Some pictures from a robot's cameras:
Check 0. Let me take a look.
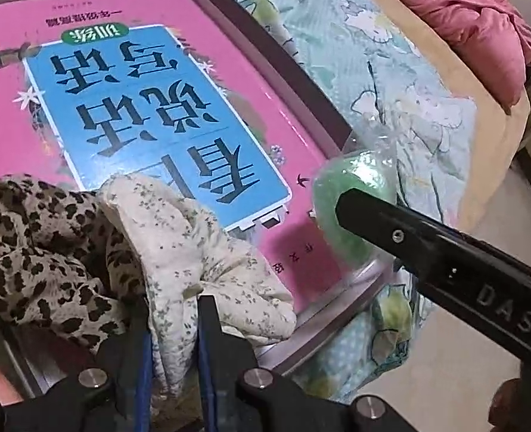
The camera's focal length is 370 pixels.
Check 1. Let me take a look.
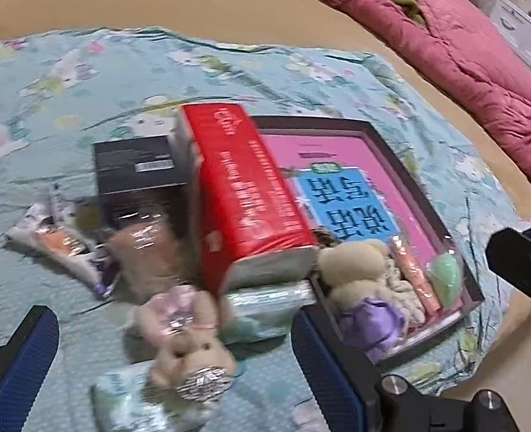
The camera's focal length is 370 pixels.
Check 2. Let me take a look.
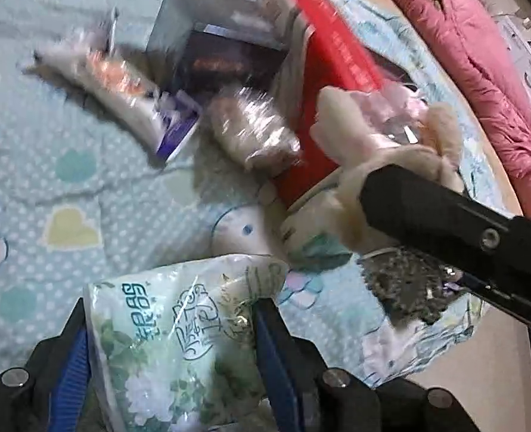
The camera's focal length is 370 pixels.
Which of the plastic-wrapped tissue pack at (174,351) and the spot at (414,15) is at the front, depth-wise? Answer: plastic-wrapped tissue pack at (174,351)
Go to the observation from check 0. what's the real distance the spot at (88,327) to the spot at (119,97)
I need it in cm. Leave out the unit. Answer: 14.6
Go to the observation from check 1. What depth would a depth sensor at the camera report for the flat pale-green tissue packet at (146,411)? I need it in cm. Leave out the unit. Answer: 21.2
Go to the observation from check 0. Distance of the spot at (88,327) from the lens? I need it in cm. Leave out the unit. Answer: 10.7
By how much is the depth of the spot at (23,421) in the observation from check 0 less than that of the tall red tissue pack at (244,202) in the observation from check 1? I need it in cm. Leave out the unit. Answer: 22.0
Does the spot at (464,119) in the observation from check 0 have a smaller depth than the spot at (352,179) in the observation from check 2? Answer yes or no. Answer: no
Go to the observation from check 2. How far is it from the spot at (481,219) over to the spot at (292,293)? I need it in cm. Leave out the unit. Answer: 15.3
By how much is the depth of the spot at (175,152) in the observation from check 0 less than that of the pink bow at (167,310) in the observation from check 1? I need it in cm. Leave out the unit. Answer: 5.9
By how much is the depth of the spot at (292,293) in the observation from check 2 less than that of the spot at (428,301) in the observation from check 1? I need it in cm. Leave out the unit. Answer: 12.6
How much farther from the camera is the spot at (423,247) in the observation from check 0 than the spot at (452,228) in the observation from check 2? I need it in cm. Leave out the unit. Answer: 3.2
